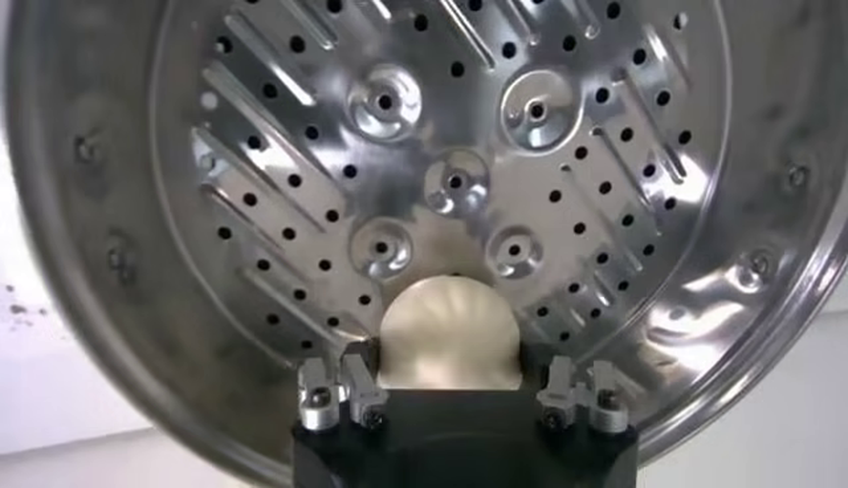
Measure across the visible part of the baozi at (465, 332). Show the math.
True size ≈ 7.5 cm
Opposite edges: (380, 332), (520, 332)
Size in the image = 520 - 380 = 140 px
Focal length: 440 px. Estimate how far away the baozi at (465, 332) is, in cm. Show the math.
Depth = focal length * true size / size in the image = 440 * 7.5 / 140 = 23.6 cm
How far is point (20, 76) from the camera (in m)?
0.12
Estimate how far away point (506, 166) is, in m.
0.22
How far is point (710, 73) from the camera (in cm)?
20.7
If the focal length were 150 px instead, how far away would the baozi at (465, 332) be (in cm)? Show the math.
Depth = focal length * true size / size in the image = 150 * 7.5 / 140 = 8.0 cm
